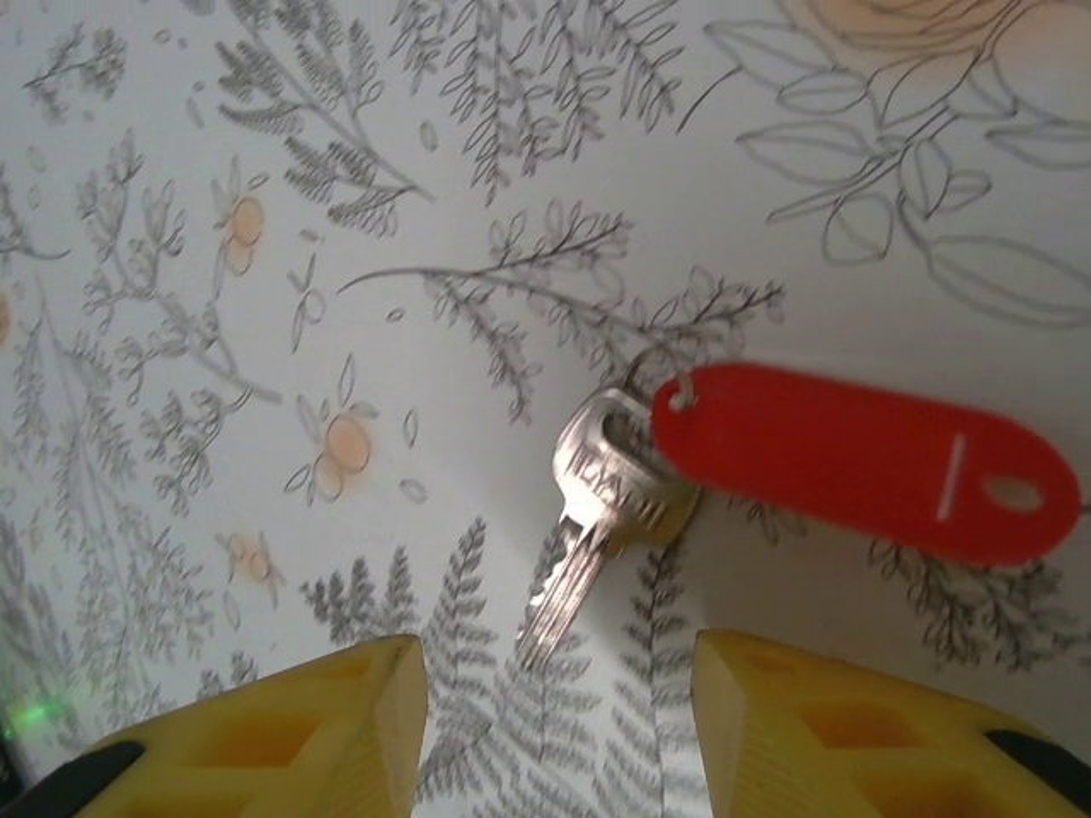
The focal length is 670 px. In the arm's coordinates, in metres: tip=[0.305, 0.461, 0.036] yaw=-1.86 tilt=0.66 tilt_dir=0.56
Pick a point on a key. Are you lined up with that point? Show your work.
Key: pixel (588, 510)
Going straight down, the gripper lands at: (615, 621)
Offset right in the picture ≈ -0.004 m
Offset up in the picture ≈ 0.018 m
Picture right, in the arm's axes = (cos(yaw), sin(yaw)) = (cos(-1.86), sin(-1.86)) = (-0.285, -0.958)
Picture up, in the arm's axes = (-sin(yaw), cos(yaw)) = (0.958, -0.285)
Move = offset right × picture right + offset up × picture up = -0.004 × (-0.285, -0.958) + 0.018 × (0.958, -0.285) = (0.018, -0.001) m
New position = tip + move = (0.305, 0.461) + (0.018, -0.001) = (0.323, 0.460) m
Distance to move = √(0.018² + (-0.001)²) = 0.018 m
Lined up (within 0.02 m)? 0.018 < 0.02, so yes
